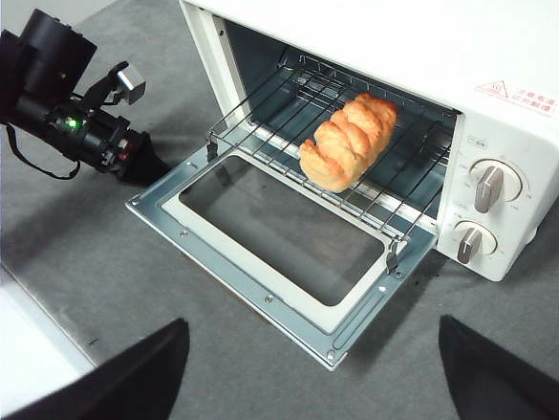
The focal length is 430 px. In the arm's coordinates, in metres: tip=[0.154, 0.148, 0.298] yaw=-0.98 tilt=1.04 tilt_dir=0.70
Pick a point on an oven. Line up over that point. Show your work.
Oven: at (535, 114)
Spot straight below the gripper: below the image
Gap right in the image ≈ 0.123 m
Gap up in the image ≈ 0.166 m
Image right, in the arm's axes = (cos(yaw), sin(yaw)) = (cos(-0.98), sin(-0.98)) = (0.557, -0.830)
Image up, in the arm's axes = (-sin(yaw), cos(yaw)) = (0.830, 0.557)
Move = gap right · image right + gap up · image up = 0.123 · (0.557, -0.830) + 0.166 · (0.830, 0.557) = (0.206, -0.010) m
New position = tip + move = (0.154, 0.148) + (0.206, -0.010) = (0.360, 0.138) m
Length of the move = √(0.206² + (-0.010)²) = 0.206 m
Lined up before the move (within 0.02 m)? 0.206 ≥ 0.02, so no
